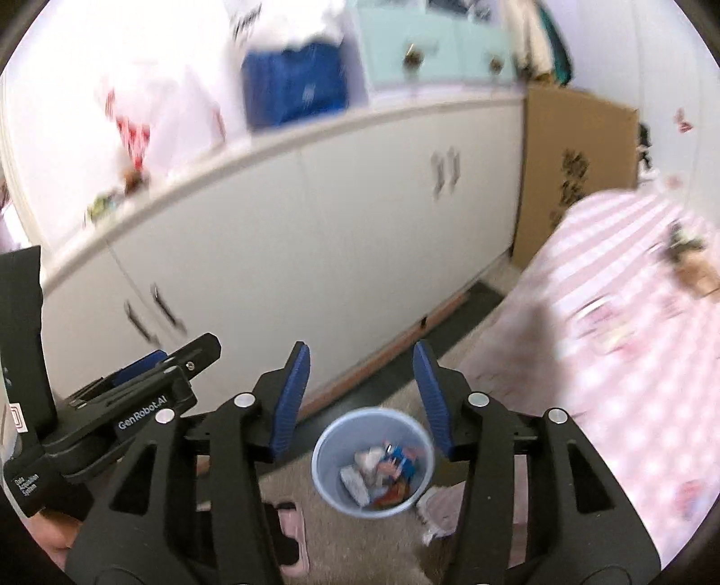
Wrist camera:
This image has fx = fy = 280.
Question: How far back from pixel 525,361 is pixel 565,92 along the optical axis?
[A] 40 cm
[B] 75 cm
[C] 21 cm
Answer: A

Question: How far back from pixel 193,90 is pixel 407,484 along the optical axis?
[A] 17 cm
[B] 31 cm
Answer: A

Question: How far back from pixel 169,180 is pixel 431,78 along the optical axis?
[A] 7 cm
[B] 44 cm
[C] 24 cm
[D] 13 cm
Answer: C

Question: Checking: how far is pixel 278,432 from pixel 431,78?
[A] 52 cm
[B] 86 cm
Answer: B

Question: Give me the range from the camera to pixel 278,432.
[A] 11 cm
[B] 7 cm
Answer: B

